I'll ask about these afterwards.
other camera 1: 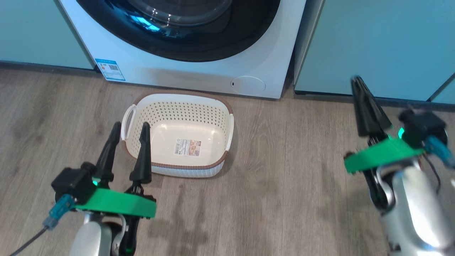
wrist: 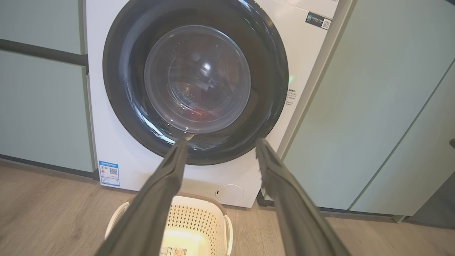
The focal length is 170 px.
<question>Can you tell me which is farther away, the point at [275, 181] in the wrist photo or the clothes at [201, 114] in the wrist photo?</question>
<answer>clothes at [201, 114] in the wrist photo</answer>
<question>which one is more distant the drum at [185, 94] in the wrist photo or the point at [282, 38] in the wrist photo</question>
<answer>drum at [185, 94] in the wrist photo</answer>
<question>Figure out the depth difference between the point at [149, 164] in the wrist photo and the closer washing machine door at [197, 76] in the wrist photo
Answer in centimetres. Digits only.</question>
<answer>10.6</answer>
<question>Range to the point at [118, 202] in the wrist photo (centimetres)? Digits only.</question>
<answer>65.5</answer>
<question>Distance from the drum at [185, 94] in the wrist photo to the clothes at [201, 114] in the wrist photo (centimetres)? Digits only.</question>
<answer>8.1</answer>
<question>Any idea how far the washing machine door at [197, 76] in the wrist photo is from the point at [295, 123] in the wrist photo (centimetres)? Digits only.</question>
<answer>35.0</answer>
